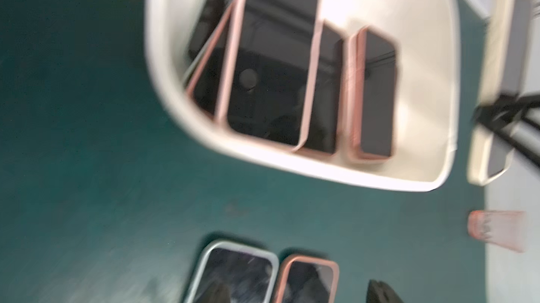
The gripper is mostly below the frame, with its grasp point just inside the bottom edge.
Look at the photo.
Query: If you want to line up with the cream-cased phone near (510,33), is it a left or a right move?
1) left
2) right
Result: 2) right
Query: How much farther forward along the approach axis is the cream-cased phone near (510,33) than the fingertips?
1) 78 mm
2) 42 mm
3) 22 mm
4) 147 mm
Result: 4) 147 mm
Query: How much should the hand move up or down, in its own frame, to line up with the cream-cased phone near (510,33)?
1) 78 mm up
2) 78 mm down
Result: 1) 78 mm up
